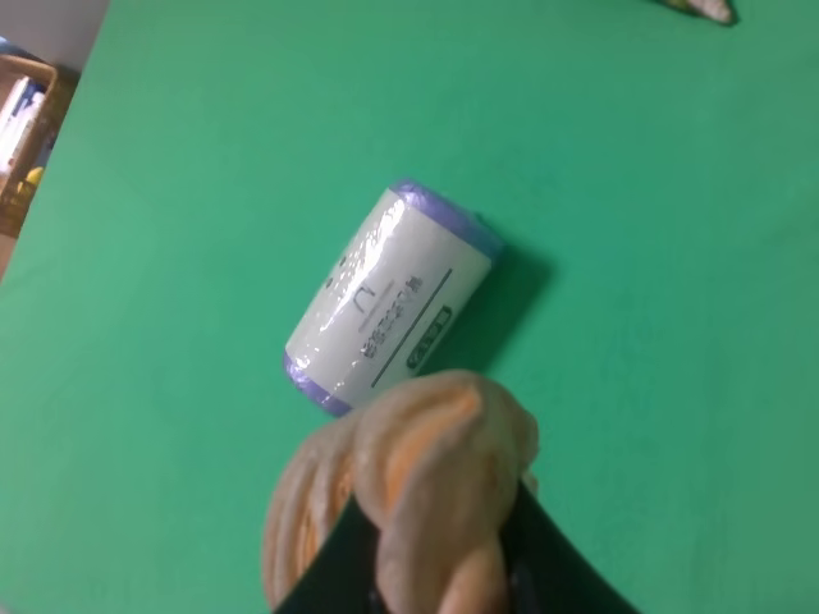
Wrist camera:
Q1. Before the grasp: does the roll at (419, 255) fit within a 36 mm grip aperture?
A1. no

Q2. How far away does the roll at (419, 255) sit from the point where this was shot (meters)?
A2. 0.360 m

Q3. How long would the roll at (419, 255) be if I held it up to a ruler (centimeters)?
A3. 11.3 cm

